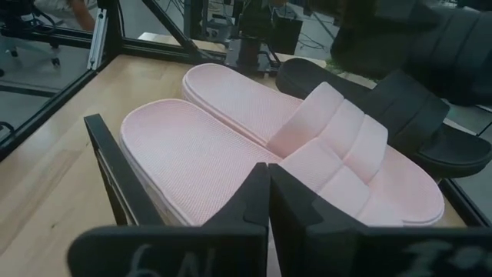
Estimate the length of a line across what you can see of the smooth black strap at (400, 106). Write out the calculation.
Physical span ≈ 6.8 cm
Opposite edges: (378, 84), (430, 136)
Span in pixels = √((430 − 378)² + (136 − 84)²) = 74 px
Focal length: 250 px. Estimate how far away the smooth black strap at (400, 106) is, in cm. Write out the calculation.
Depth = focal length × physical span / span in pixels = 250 × 6.8 / 74 = 23.0 cm
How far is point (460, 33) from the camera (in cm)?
27.1
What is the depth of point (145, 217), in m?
0.121
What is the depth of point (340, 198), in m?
0.137
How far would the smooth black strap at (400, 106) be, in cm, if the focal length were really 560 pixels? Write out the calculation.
Depth = focal length × physical span / span in pixels = 560 × 6.8 / 74 = 51.5 cm
